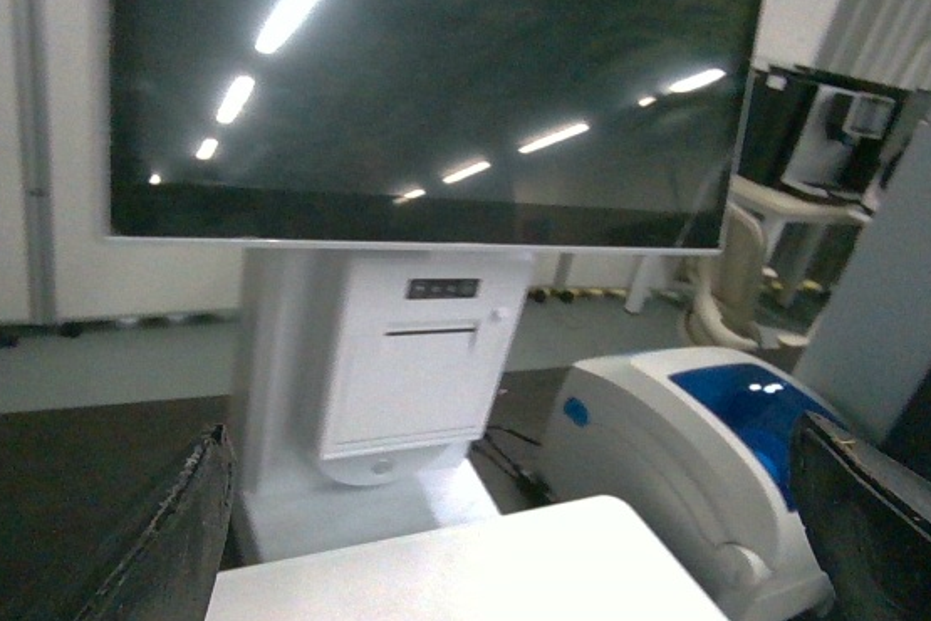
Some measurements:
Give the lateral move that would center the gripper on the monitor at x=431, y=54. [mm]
14 mm to the left
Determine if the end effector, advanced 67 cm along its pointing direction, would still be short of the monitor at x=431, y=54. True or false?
false
